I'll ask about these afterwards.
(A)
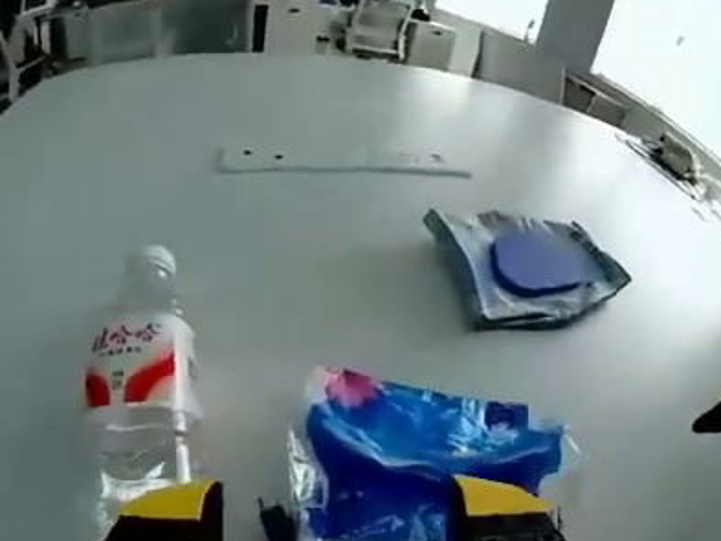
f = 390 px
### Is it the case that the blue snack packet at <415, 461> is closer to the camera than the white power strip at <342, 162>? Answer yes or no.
yes

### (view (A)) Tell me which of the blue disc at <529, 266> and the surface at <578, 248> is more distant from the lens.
surface at <578, 248>

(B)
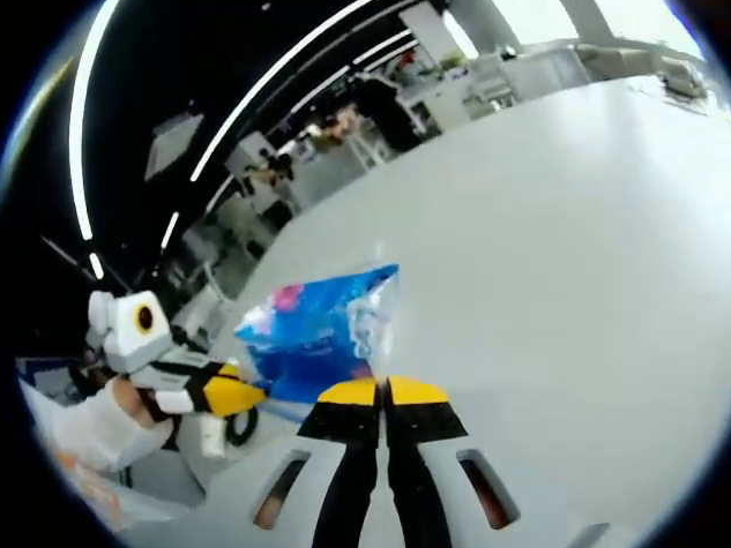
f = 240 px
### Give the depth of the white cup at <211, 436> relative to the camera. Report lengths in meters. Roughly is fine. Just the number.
0.34

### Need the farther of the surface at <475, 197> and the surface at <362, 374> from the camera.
surface at <475, 197>

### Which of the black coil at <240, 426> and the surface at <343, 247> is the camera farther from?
surface at <343, 247>

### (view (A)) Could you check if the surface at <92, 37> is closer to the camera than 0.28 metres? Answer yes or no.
no

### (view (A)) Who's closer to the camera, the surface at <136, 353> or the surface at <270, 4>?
surface at <136, 353>

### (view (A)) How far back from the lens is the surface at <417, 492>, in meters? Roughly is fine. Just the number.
0.14

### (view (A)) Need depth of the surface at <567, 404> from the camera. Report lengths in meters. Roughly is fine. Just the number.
0.23

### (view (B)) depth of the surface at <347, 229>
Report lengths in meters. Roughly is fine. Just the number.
0.67

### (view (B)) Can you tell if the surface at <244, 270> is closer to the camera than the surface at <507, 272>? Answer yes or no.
no

